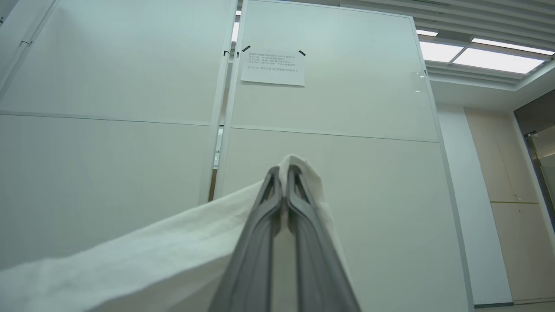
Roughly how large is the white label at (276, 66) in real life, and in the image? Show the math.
True span ≈ 29.8 cm
Opposite edges: (242, 64), (304, 68)
Span in pixels = √((304 - 242)² + (68 - 64)²) = 62 px
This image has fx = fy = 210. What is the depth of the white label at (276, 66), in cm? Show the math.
Distance = focal length × true span / span in pixels = 210 × 29.8 / 62 = 100.9 cm
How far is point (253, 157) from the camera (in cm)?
87.8
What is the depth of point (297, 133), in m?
0.928
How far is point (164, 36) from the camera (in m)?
1.003
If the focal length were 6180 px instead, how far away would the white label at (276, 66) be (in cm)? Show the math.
Distance = focal length × true span / span in pixels = 6180 × 29.8 / 62 = 2970.4 cm
